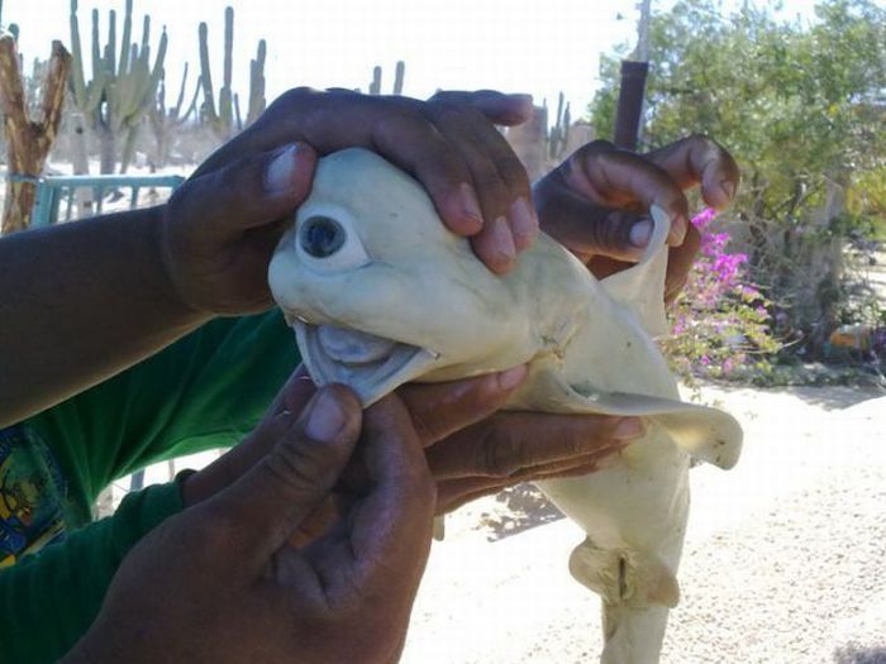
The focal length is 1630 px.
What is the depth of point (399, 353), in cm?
61.7
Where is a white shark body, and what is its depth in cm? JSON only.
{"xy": [489, 323], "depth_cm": 62.7}
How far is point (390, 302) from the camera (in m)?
0.597
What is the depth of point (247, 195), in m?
0.623
